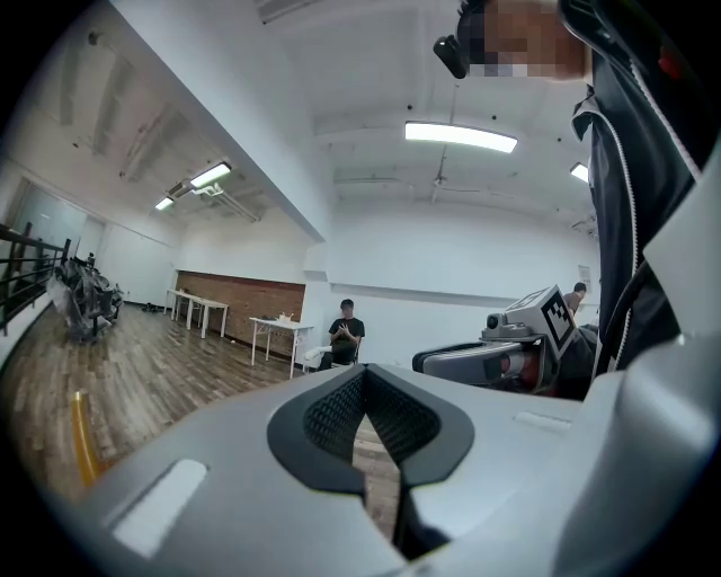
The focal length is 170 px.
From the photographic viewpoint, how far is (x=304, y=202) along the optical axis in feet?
6.396

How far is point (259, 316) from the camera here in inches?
120.52

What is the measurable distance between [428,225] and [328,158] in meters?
1.946

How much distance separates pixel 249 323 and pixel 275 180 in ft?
9.518

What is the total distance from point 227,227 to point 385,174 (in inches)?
157.33

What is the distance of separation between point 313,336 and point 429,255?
225.6cm

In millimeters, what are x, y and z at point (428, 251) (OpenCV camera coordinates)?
(1043, -481, 2557)

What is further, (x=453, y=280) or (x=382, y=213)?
(x=382, y=213)

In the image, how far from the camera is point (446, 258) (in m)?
2.495

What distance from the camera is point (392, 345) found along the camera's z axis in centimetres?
249.0

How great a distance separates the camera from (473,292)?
2.349m

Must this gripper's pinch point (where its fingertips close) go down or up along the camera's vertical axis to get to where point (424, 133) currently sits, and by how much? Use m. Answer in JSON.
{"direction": "up", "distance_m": 1.552}

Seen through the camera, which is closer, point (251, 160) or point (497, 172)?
point (251, 160)

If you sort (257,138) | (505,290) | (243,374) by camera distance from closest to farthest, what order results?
(257,138) → (243,374) → (505,290)

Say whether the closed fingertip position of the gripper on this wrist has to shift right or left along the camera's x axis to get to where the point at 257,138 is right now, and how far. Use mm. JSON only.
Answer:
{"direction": "left", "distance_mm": 903}

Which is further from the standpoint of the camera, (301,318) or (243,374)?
(301,318)

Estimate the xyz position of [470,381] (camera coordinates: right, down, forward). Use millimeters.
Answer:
(95, 87, 122)

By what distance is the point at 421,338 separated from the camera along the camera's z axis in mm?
2439

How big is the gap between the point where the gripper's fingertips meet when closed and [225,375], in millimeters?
2570

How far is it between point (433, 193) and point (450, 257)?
42.04 inches

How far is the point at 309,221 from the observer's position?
83.46 inches

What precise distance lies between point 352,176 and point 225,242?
3396 millimetres

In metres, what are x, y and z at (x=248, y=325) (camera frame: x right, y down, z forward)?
(-2.355, 0.887, 3.074)

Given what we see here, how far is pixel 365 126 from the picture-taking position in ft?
5.445

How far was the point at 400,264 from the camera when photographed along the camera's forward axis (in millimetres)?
2594

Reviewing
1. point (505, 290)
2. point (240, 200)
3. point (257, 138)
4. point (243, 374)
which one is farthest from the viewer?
point (240, 200)

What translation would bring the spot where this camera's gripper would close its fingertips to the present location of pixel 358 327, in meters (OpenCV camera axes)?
(-0.061, 0.613, 2.345)
